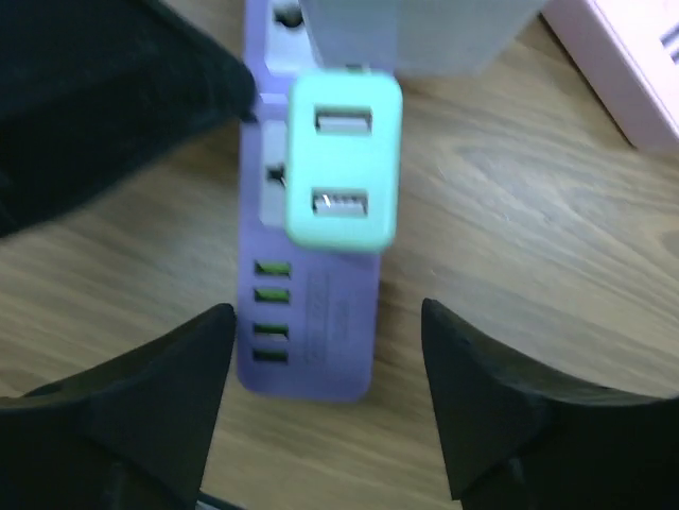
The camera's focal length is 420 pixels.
Q: Compute the depth of the purple power strip in camera coordinates. Tell me briefly.
A: About 5.7 inches.
